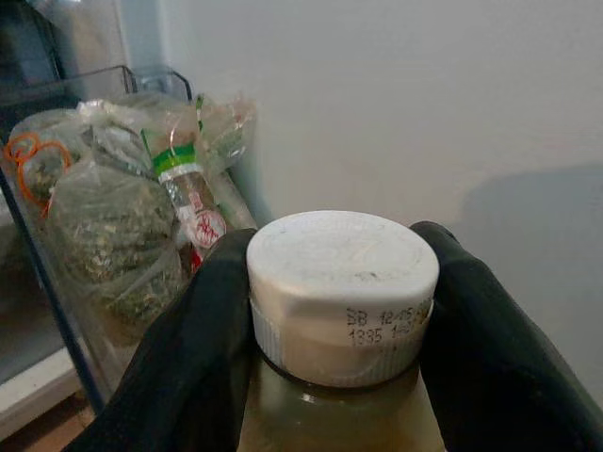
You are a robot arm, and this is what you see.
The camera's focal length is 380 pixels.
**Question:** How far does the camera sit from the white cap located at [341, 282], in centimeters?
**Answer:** About 6.2 centimeters.

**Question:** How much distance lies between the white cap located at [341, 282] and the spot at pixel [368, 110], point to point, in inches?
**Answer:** About 4.4 inches.

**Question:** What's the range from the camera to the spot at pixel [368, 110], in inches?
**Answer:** About 6.2 inches.

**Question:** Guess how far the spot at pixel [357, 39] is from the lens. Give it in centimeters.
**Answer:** About 14.8 centimeters.

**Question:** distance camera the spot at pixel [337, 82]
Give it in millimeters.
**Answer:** About 162 millimeters.

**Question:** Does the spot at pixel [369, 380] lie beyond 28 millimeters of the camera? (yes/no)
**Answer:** Yes.

